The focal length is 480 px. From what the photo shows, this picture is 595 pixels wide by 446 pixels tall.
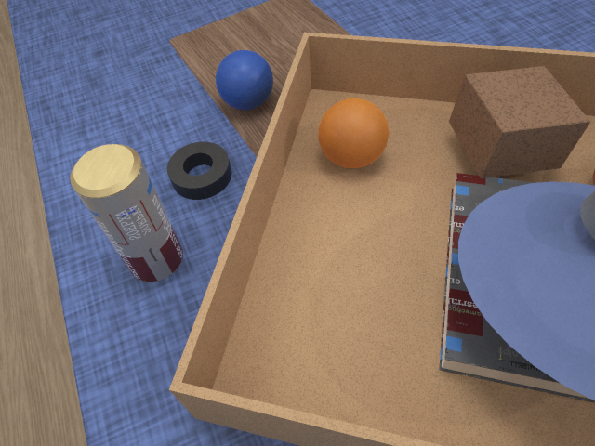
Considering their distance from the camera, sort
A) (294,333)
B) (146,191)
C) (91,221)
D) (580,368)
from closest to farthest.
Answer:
(580,368)
(146,191)
(294,333)
(91,221)

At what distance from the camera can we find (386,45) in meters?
0.517

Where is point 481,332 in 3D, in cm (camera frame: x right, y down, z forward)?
(14.0, 8.3, 37.2)

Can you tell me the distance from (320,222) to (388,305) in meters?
0.105

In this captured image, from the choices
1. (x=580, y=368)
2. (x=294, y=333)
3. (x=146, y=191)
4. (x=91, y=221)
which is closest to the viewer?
(x=580, y=368)

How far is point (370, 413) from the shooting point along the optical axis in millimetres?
365

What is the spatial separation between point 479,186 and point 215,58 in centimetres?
38.4

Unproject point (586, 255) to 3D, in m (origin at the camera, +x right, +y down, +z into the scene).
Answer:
(0.223, 0.025, 0.380)

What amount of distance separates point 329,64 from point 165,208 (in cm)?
24.7

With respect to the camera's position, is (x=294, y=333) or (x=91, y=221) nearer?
(x=294, y=333)

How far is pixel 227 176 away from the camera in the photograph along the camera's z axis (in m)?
0.503

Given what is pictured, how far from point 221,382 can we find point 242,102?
12.07 inches

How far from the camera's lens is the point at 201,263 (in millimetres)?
455

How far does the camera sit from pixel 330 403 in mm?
371

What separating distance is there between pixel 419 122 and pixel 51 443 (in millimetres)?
1268

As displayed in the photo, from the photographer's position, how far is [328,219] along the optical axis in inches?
18.59

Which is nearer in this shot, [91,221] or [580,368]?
[580,368]

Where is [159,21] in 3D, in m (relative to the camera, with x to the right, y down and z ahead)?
(-0.203, -0.296, 0.701)

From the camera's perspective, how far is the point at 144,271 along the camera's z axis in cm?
42.6

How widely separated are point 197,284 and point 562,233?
12.34 inches

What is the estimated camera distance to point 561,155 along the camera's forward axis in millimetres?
452

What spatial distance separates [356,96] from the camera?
1.884 ft
